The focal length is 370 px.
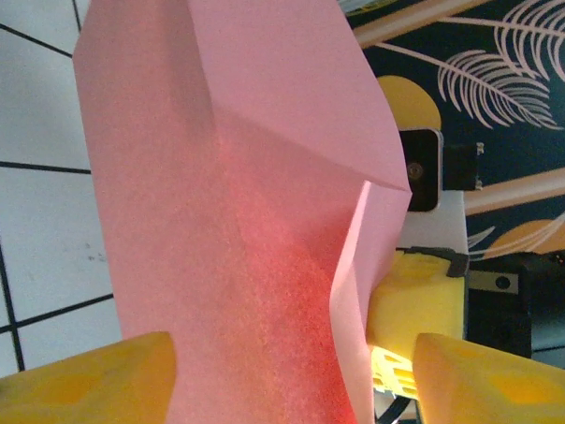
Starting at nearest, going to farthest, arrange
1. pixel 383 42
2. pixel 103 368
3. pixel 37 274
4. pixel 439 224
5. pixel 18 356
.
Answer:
pixel 103 368 < pixel 439 224 < pixel 18 356 < pixel 37 274 < pixel 383 42

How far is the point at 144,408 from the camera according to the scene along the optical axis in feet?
0.244

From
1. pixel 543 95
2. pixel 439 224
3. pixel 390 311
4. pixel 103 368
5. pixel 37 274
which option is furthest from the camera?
pixel 543 95

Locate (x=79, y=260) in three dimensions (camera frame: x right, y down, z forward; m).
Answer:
(-0.148, 0.036, 0.270)

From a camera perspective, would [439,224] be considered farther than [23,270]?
No

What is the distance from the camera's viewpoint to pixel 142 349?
79mm

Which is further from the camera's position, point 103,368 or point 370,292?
point 370,292

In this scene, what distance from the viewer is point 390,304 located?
0.109 m

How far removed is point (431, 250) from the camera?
16.5 centimetres

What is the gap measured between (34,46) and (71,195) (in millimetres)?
115

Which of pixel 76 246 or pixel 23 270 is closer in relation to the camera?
pixel 23 270

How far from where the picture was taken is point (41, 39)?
0.935 feet

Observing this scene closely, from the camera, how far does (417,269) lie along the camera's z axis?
13.3cm

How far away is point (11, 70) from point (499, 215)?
68.8 centimetres

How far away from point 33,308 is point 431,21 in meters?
0.738

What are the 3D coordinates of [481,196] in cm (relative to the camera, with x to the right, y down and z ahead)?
(35.1, -2.8, 64.5)

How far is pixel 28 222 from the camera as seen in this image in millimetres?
241

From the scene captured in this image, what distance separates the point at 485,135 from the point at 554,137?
0.104 m

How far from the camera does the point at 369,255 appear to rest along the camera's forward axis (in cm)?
10.4

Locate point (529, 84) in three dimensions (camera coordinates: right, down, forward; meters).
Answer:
(0.420, -0.216, 0.618)

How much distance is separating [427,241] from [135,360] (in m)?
0.154

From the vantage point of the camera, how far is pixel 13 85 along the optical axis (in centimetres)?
25.5

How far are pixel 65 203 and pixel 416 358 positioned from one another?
0.267 meters
